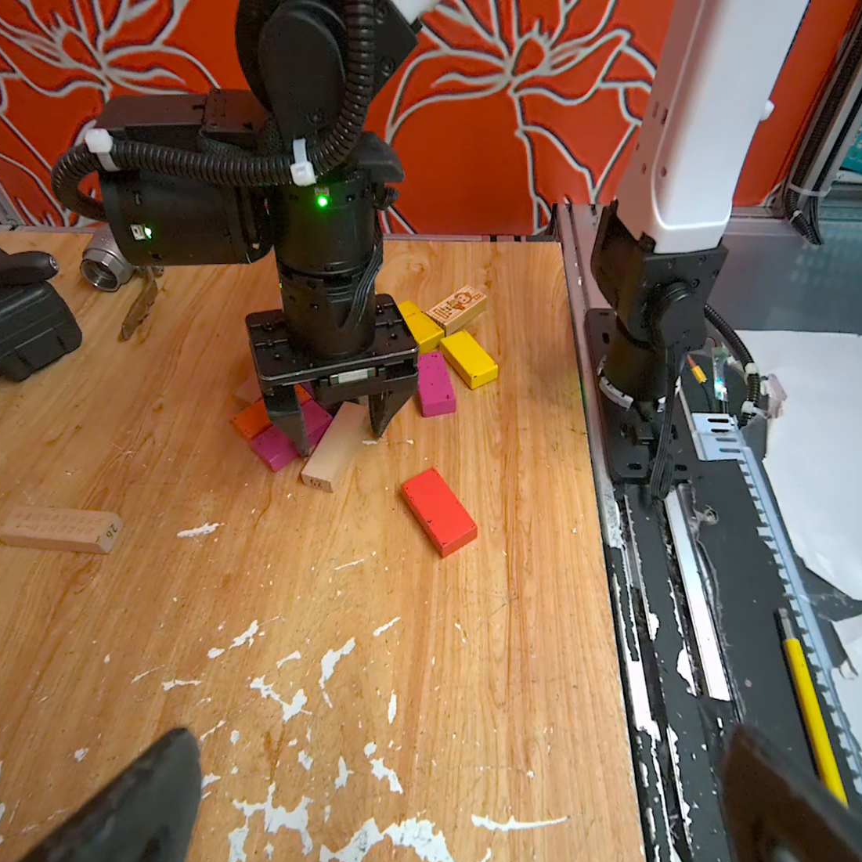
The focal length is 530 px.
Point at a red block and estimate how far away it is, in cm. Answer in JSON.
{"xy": [449, 526], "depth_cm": 37.3}
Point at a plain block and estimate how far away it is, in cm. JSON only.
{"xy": [438, 396], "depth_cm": 45.0}
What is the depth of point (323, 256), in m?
0.295
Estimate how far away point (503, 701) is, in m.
0.315
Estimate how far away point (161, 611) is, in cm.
34.7
